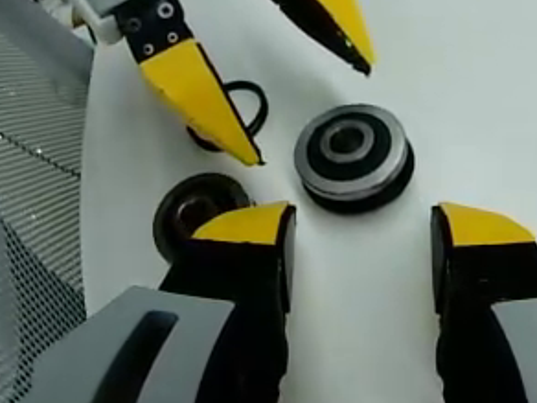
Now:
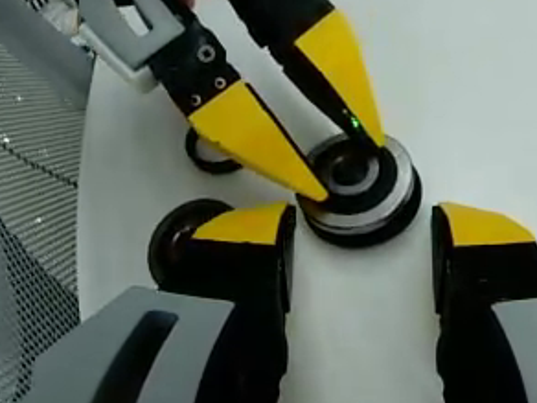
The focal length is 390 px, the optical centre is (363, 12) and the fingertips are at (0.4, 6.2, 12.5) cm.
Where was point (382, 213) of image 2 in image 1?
[375, 180]
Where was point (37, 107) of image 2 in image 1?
[39, 97]
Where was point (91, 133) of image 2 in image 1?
[92, 120]
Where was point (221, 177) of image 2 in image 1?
[216, 154]
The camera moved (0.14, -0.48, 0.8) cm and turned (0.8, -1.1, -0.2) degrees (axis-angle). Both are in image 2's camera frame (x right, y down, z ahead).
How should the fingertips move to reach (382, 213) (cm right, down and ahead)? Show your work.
Same point in image 1: (375, 180)
Lens distortion: too large to triangulate
Estimated depth ≈ 11.1 cm
Right of the camera ≈ 0.6 cm
Down from the camera ≈ 6.3 cm
Offset = (right, down, depth) - fingertips = (0.6, 6.3, 11.1) - (0.4, 6.2, 12.5) = (0.2, 0.1, -1.4) cm
Would the fingertips close on that exact spot? yes
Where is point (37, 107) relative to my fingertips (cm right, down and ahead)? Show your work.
Same point in image 1: (39, 97)
Lens distortion: too large to triangulate
Estimated depth ≈ 19.5 cm
Right of the camera ≈ -22.6 cm
Down from the camera ≈ 6.6 cm
Offset = (right, down, depth) - fingertips = (-22.6, 6.6, 19.5) - (0.4, 6.2, 12.5) = (-23.0, 0.4, 7.0) cm
Would the fingertips close on that exact spot? no
